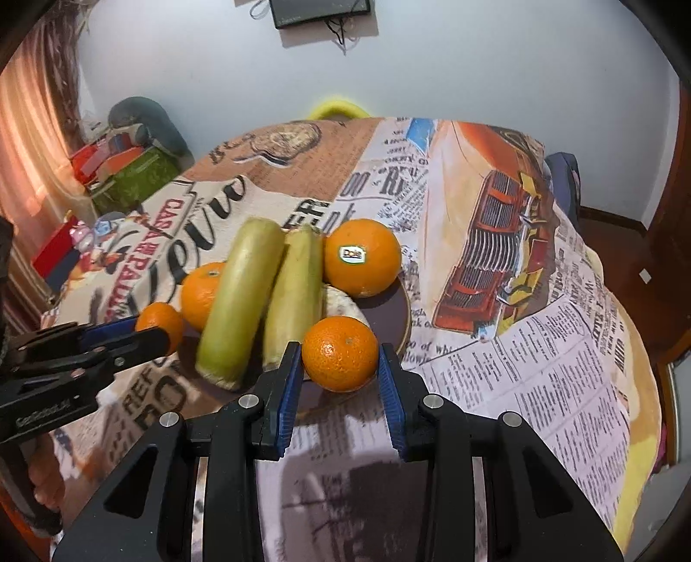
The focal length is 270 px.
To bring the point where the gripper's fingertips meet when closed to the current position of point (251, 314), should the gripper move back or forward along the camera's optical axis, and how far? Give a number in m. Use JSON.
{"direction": "forward", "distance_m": 0.033}

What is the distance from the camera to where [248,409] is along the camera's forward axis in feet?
0.239

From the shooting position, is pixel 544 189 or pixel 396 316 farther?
pixel 544 189

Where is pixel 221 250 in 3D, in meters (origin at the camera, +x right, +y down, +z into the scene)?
(-0.142, -0.044, 0.305)

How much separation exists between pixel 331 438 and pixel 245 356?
0.077 m

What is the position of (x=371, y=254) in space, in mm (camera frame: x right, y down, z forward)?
(25, -23, 193)

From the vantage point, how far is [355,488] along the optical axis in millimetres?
128

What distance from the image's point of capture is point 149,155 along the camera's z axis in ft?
3.538

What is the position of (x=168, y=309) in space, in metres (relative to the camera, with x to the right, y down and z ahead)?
(-0.111, 0.015, 0.150)

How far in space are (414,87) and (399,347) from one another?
3.827 ft

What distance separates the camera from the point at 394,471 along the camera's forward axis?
134mm

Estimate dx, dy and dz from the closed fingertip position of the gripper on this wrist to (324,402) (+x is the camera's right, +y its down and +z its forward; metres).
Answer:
(-0.009, 0.033, 0.021)

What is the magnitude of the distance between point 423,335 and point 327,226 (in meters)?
0.178

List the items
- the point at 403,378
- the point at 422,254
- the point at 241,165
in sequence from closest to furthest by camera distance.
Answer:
1. the point at 403,378
2. the point at 422,254
3. the point at 241,165

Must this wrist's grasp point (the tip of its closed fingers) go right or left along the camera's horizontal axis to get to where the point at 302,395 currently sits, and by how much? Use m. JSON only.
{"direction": "left", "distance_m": 0.023}

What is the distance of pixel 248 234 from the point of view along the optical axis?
6.79 inches

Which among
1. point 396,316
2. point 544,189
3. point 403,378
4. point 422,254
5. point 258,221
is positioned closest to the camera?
point 403,378

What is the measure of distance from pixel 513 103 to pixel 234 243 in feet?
4.289

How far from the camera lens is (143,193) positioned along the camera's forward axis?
3.593 feet

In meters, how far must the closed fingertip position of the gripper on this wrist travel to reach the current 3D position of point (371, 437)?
0.067

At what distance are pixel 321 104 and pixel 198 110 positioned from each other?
27.02 inches

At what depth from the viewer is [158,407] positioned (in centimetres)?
17.3

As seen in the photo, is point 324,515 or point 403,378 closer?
point 403,378

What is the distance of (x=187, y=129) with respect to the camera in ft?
3.756

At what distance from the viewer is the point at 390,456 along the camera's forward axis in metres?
0.141

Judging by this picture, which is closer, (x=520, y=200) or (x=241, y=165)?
(x=520, y=200)

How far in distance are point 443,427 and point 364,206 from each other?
0.925 ft
